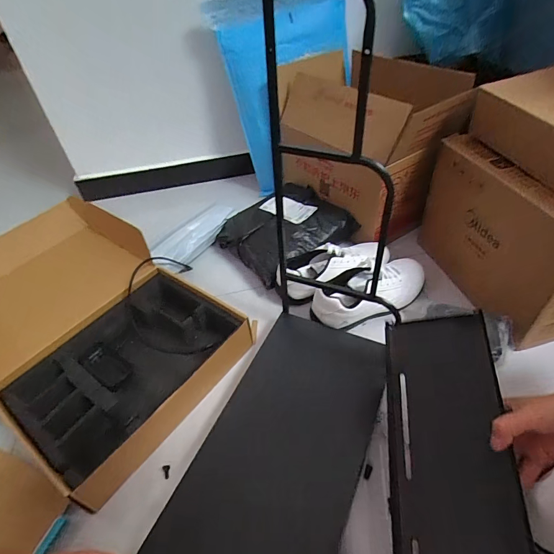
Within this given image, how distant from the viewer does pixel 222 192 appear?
45.34 inches

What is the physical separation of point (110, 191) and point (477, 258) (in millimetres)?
1030

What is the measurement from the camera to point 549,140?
0.750 m

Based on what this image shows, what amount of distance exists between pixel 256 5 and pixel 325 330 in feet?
2.315

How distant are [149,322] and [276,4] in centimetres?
67.8

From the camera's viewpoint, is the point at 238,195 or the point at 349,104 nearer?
the point at 349,104

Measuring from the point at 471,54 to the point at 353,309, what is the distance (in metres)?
0.709

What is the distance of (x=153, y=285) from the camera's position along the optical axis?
2.583 feet

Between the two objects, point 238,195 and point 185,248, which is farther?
point 238,195

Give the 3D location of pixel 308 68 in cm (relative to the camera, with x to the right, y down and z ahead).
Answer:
(7.5, -49.9, 87.4)

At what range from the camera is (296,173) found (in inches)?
37.43

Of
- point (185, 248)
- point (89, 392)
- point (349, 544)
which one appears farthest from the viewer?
point (185, 248)

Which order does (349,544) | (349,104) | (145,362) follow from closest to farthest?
(349,544) → (145,362) → (349,104)

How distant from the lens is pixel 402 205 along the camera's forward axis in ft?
2.779

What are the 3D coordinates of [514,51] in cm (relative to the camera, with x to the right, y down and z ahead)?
(61.7, -58.5, 94.9)

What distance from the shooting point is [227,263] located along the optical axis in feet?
2.999

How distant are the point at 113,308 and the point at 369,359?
49.3 cm

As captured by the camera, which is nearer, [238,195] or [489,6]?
[489,6]

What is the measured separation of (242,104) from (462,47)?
0.560 metres

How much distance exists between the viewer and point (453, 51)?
0.877 metres

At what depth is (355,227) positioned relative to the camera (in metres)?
0.855

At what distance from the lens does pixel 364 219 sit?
0.847 metres

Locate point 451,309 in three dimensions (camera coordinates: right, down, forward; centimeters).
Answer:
(32.2, 6.0, 67.3)
